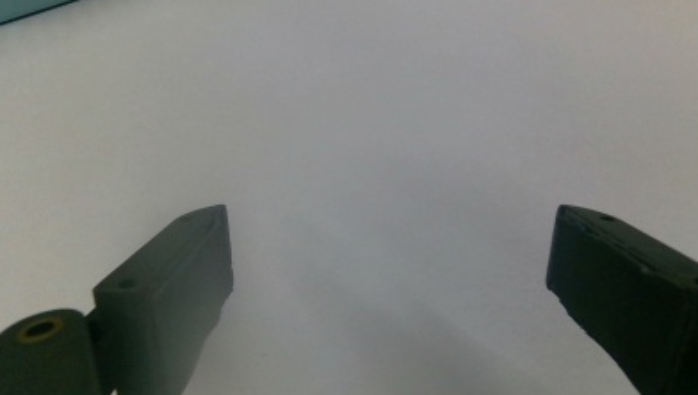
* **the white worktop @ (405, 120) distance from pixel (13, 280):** 0.191 meters.
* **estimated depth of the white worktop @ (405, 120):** 0.210 meters.
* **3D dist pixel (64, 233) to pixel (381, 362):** 0.148 meters.
